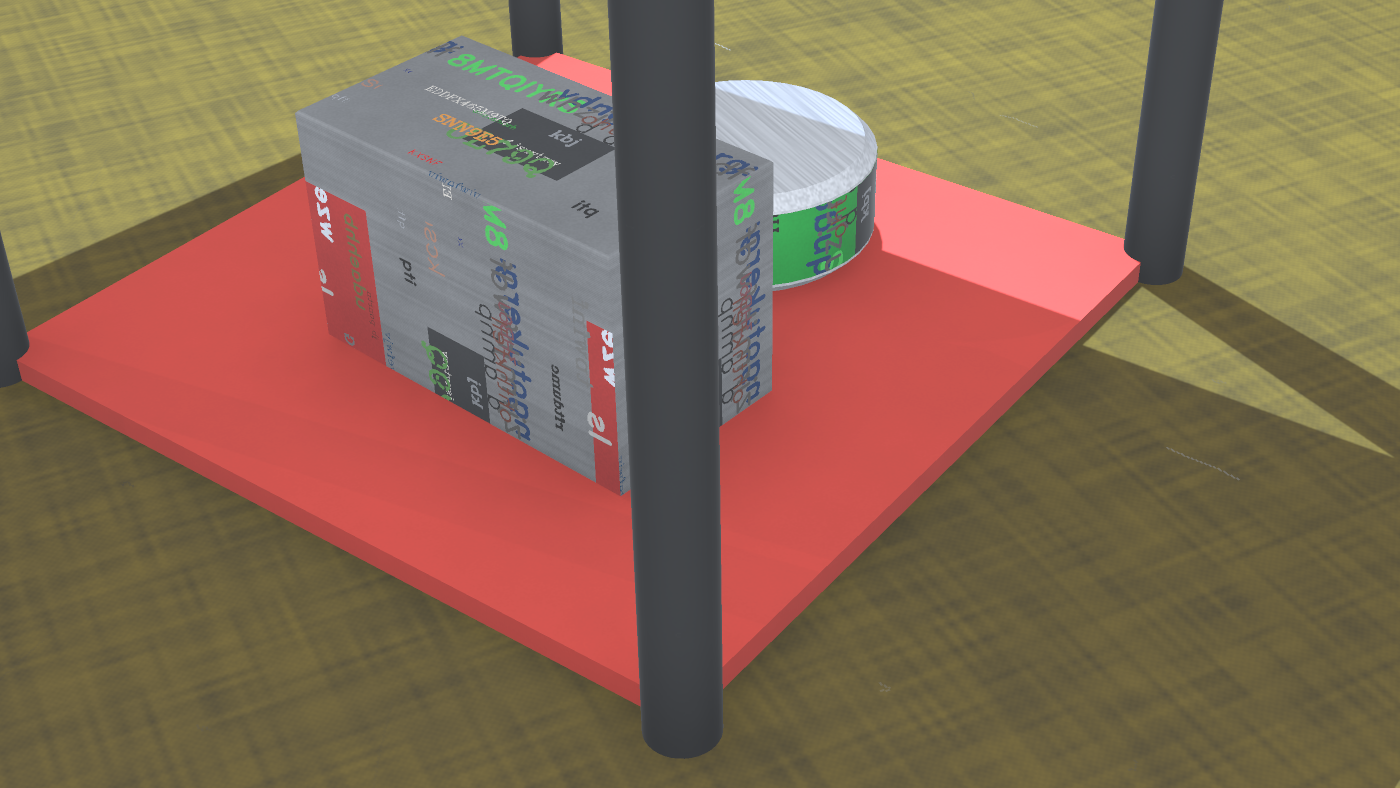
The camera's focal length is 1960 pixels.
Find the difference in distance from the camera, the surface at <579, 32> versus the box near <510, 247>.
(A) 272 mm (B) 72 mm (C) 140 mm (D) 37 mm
A
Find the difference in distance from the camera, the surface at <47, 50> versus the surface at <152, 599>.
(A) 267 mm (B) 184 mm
A
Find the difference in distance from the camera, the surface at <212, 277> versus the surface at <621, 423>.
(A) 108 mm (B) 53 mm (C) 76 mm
A
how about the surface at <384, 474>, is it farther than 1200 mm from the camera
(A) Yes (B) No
B
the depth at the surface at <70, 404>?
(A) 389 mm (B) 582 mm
B
